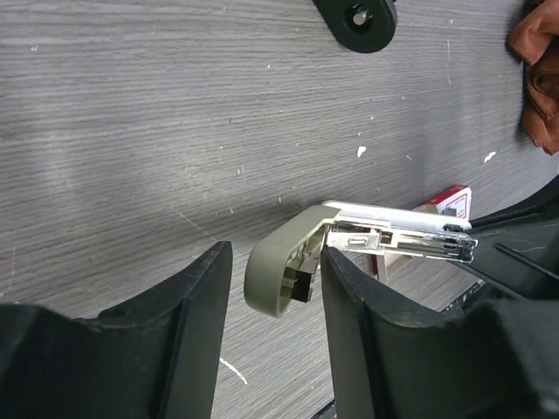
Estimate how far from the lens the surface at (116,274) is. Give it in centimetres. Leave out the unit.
16.0

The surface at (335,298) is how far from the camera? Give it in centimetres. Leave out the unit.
10.3

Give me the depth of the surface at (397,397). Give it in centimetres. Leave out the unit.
5.9

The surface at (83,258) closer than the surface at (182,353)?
Nope.

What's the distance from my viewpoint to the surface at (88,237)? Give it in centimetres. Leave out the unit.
15.1

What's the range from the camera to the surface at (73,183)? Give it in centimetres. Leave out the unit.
14.5

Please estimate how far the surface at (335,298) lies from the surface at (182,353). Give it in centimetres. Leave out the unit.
5.0

